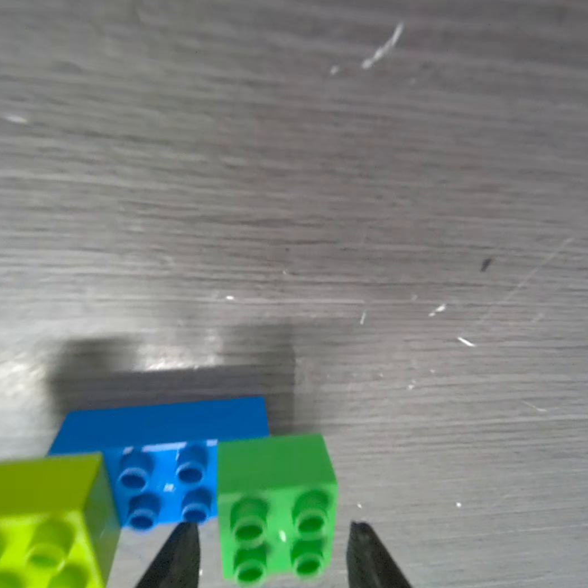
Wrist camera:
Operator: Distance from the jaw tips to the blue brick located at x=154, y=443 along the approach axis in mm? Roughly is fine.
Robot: Estimated 21 millimetres.
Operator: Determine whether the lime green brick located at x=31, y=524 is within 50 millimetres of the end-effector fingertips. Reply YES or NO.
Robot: NO
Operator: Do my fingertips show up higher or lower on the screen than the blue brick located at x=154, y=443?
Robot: The fingertips are lower in the photo.
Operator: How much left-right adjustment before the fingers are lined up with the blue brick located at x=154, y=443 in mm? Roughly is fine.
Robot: Estimate: 39 millimetres to the left.
